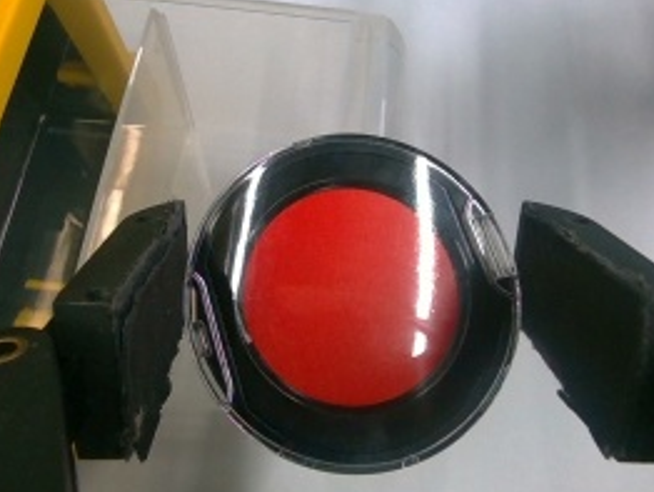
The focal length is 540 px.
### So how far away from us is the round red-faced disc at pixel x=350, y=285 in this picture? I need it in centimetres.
The camera is 8.4 cm from the round red-faced disc at pixel x=350, y=285.

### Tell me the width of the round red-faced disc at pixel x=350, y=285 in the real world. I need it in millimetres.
I'd estimate 33 mm.

